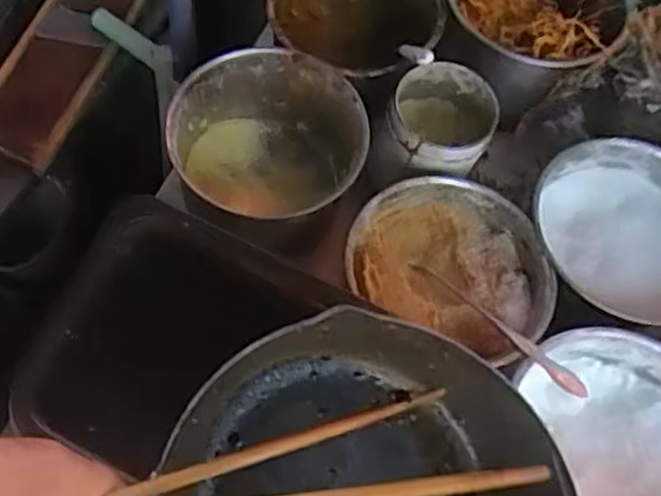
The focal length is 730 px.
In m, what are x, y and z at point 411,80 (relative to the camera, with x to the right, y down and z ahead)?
(0.061, -0.133, 0.596)

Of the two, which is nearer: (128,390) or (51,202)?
(128,390)

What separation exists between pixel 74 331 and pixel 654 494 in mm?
394

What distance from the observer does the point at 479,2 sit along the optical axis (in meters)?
0.645

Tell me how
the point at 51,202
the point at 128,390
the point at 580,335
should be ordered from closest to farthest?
the point at 128,390, the point at 580,335, the point at 51,202

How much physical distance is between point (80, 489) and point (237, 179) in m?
0.372

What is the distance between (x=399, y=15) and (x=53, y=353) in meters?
0.403

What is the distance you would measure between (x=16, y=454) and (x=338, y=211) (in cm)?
32.7

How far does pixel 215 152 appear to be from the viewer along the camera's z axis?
2.098 feet

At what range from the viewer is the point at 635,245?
0.603m

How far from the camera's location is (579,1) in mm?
679

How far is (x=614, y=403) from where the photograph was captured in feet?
1.886

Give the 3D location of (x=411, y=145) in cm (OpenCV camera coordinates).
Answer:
(5.8, -7.8, 57.3)

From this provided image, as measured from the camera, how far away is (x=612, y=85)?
0.594 metres

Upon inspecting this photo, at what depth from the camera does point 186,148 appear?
2.031 feet

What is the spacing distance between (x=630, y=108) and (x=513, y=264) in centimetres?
14.9

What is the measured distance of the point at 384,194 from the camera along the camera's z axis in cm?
56.6

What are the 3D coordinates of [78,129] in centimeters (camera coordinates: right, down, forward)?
(-28.6, -13.5, 79.1)

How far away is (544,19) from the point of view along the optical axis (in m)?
0.621

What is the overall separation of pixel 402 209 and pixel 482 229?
60mm

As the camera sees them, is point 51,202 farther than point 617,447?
Yes

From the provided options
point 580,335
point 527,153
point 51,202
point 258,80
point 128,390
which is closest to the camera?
point 128,390

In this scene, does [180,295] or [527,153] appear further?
[527,153]
